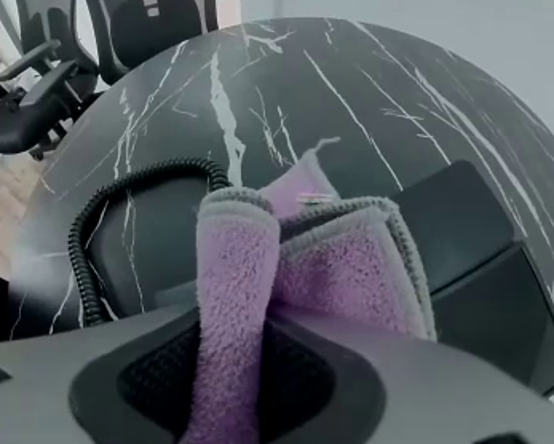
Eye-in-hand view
[request] What depth would a depth sensor at the camera report for the folded purple cloth at (249, 291)? Reply in plain English.
[reply] Estimated at 0.094m.
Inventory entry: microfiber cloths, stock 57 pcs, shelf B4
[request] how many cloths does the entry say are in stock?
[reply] 57 pcs
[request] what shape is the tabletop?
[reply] Rounded, with a curved edge
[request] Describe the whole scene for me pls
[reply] A fuzzy purple cloth with grey edging is bunched up right by the gripper, over a dark table with white marble-like veins. A coiled black cord loops to the left and a dark flat-sided object sits to the right. Black office chairs are in the background at the top left.
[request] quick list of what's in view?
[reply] A cloth, a coiled black cord, a dark flat-sided object, a marble-patterned table, some office chairs and part of the gripper.
